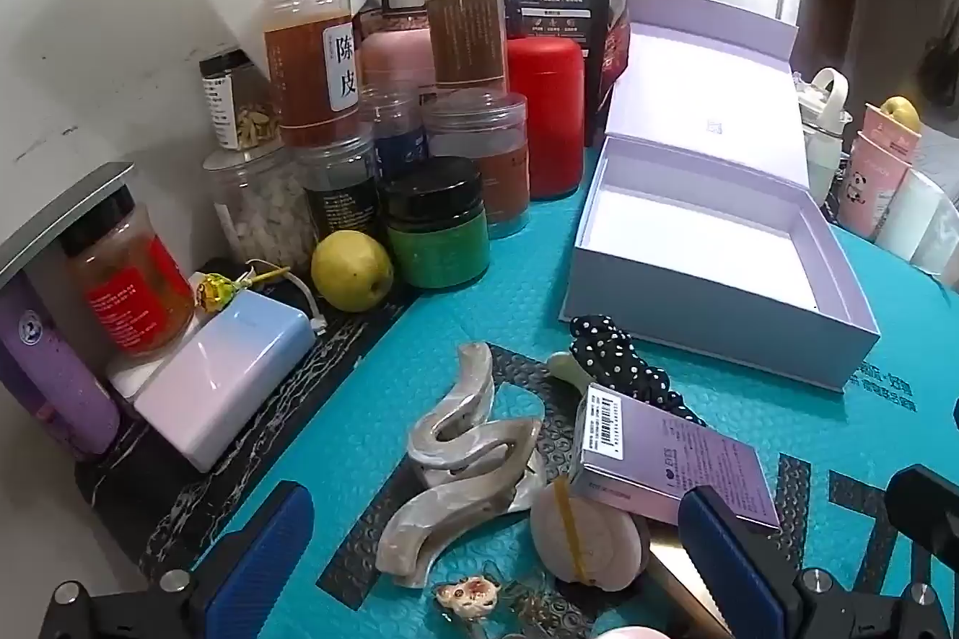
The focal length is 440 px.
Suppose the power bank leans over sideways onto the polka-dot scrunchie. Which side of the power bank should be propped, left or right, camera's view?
right
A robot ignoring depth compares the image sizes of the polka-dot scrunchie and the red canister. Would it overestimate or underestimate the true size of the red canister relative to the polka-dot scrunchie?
underestimate
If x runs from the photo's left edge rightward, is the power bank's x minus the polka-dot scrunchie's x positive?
no
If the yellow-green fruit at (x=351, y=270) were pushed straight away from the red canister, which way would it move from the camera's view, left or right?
left
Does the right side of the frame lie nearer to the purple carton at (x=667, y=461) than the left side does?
yes
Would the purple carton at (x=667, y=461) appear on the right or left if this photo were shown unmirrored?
right
